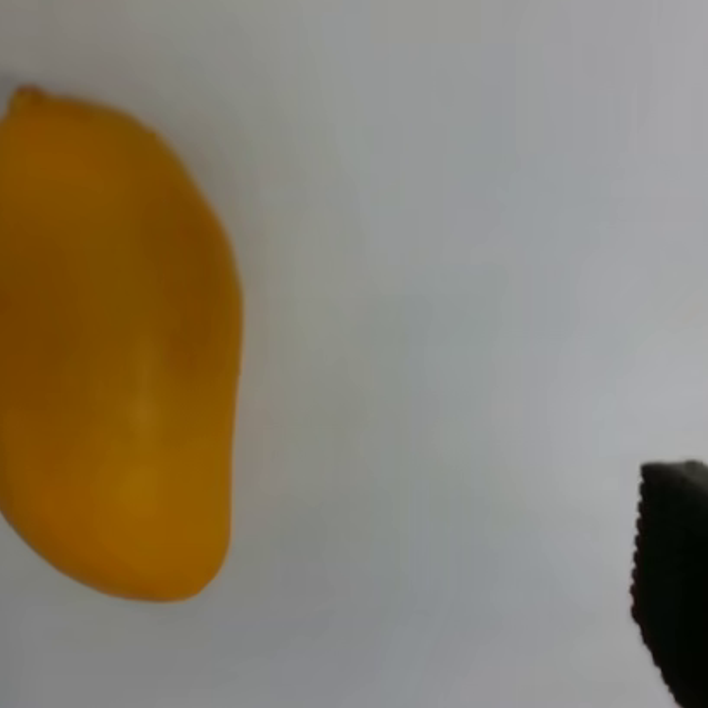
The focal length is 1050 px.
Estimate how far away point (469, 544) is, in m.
0.281
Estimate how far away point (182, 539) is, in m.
0.261
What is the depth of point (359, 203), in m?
0.276
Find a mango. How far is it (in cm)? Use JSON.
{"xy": [99, 340], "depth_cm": 24.0}
